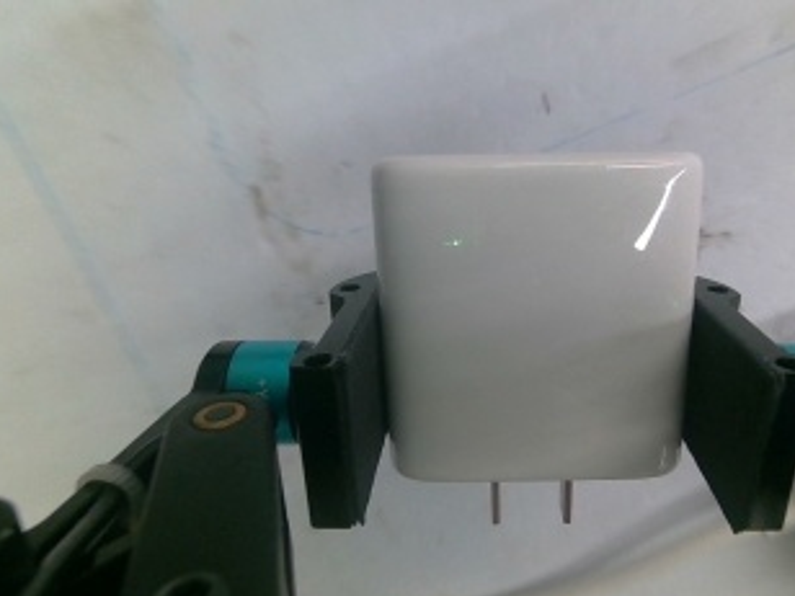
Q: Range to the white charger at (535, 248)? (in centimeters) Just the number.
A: 8.4
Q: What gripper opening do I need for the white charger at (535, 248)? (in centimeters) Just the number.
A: 4.8
